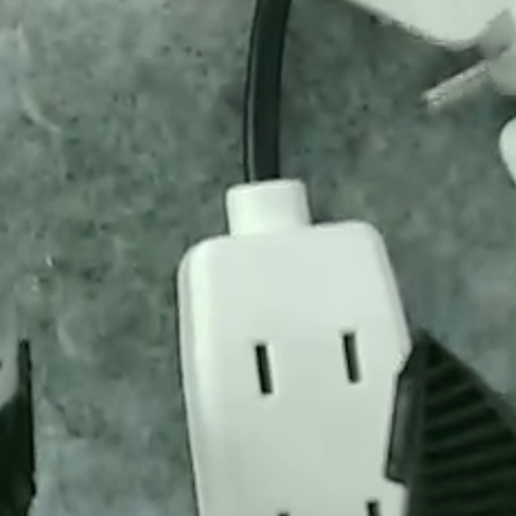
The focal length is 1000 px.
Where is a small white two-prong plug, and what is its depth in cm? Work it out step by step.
Position in the image: (293, 335)
Endpoints: (186, 407), (397, 385)
Span in the image = √((397 − 186)² + (407 − 385)²) = 212 px
Real span ≈ 2.4 cm
Depth = focal length × real span ÷ span in the image = 1000 × 2.4 ÷ 212 = 11.3 cm
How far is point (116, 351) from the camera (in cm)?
12.4
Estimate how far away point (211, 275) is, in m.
0.117
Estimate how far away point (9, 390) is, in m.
0.108
